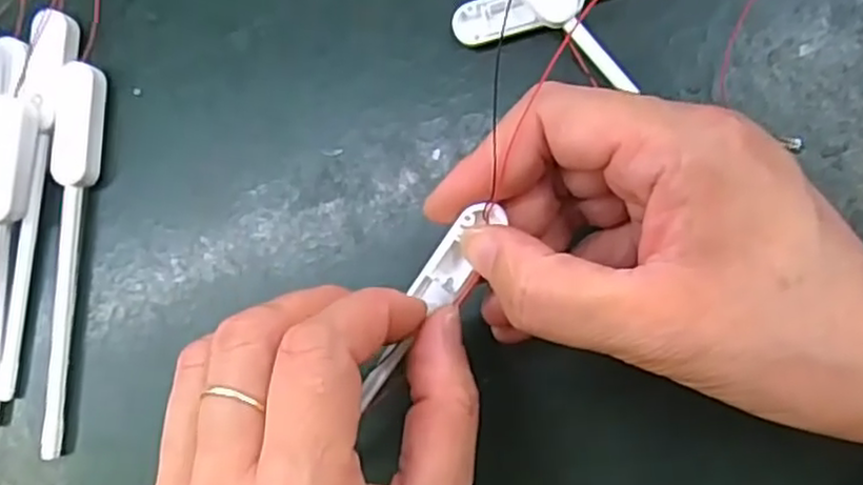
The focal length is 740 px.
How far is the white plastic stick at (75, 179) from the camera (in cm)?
27.6
